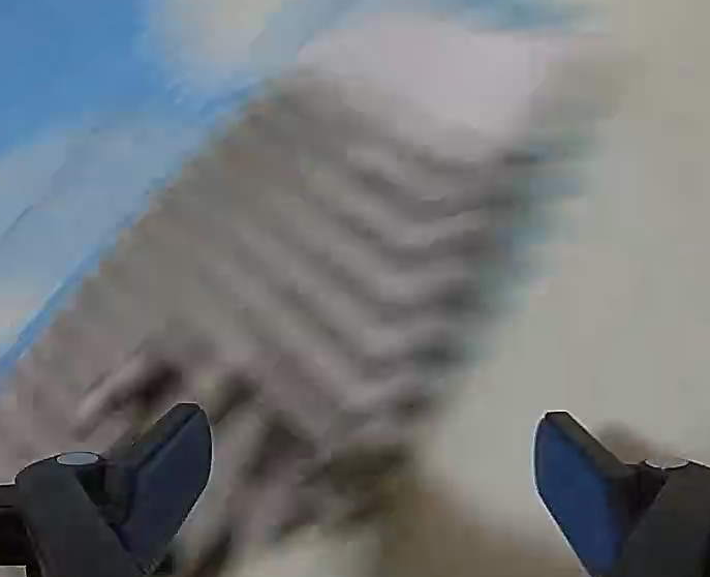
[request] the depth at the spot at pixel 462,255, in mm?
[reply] The camera is 254 mm from the spot at pixel 462,255.
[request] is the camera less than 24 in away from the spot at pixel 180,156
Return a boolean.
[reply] True
